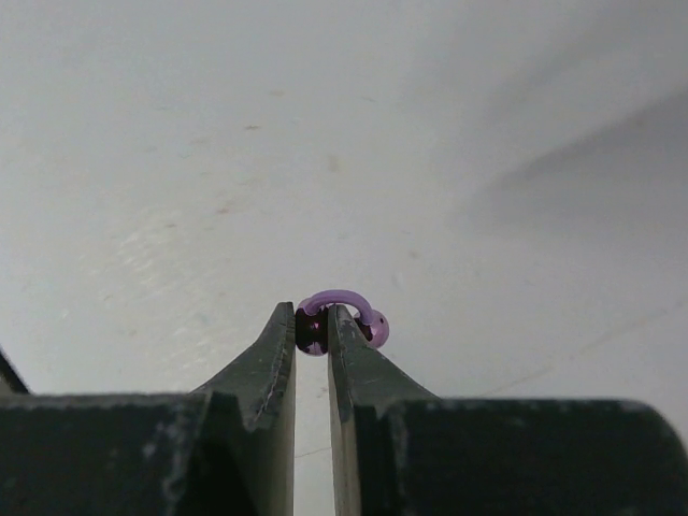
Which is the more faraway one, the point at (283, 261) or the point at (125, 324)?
point at (125, 324)

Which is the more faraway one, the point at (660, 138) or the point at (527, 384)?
point at (527, 384)

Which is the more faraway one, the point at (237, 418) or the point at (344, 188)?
point at (344, 188)

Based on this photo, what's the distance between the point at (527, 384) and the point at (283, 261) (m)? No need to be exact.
0.12

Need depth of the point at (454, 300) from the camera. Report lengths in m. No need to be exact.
0.19

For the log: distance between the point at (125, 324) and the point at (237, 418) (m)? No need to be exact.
0.23

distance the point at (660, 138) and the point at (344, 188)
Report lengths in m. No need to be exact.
0.11

